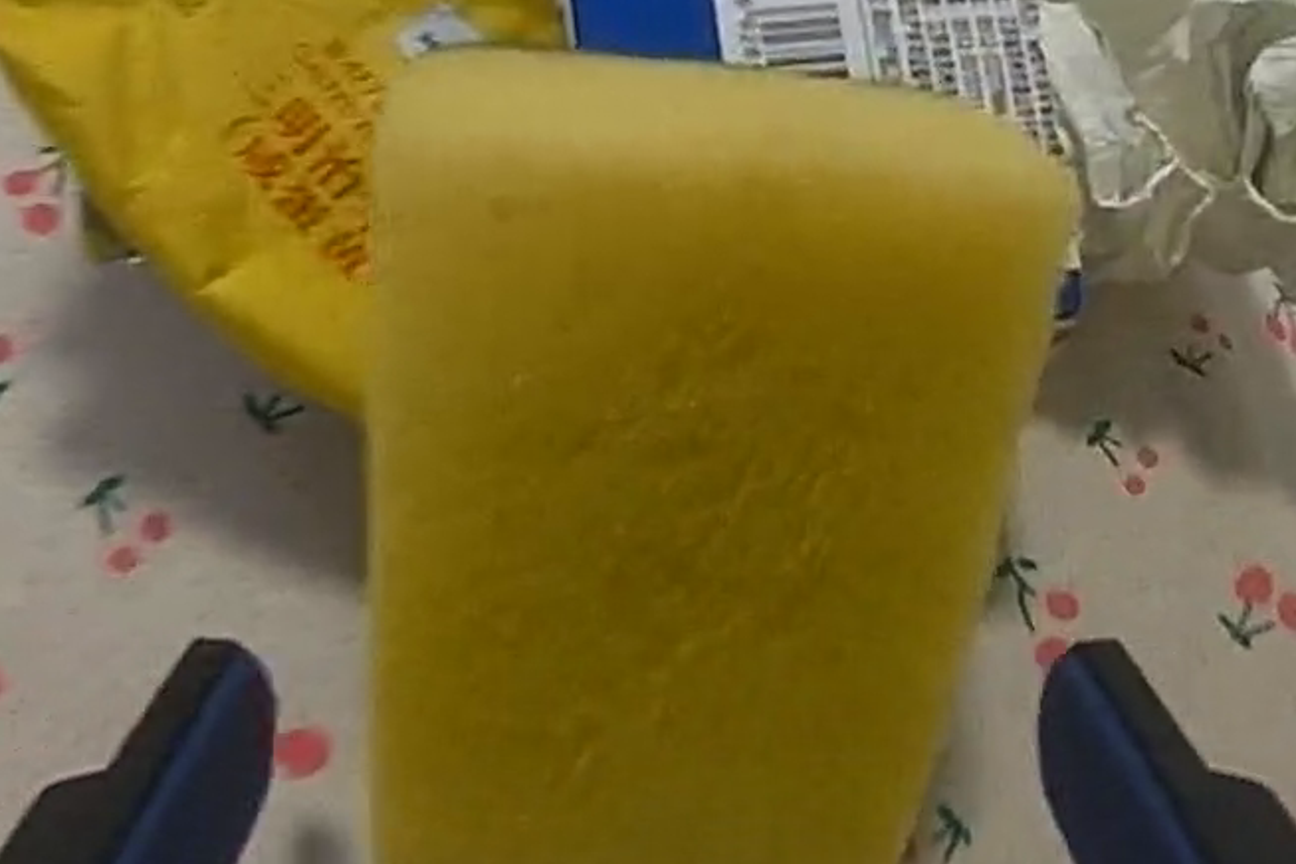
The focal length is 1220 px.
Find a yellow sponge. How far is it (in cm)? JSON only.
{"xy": [706, 339], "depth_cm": 9.7}
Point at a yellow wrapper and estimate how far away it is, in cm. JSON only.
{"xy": [211, 8], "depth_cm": 13.5}
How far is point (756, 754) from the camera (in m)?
0.116
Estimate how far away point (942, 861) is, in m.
0.149
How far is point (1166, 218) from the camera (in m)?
0.163
